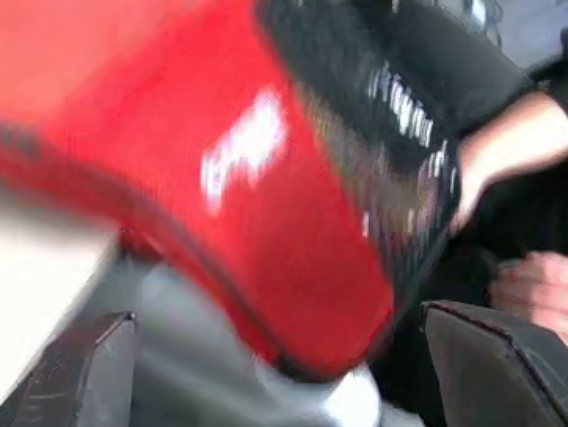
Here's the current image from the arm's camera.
Question: Let me check the distance from the red pouch @ (185, 116) to the surface at (5, 142). [cm] A rough figure will do.
Answer: 5 cm

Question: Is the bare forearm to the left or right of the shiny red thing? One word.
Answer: Right

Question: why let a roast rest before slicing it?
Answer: Resting lets the juices settle so less runs out when you cut it.

Question: Of the surface at (542, 258) and the red pouch @ (185, 116), which has the smaller depth?
Answer: the red pouch @ (185, 116)

Question: Tell me whether the surface at (515, 132) is closer to the camera than the surface at (203, 52).
Answer: no

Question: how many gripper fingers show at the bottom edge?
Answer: two of them

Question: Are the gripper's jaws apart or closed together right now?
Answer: The jaws are apart, with a wide gap between them.

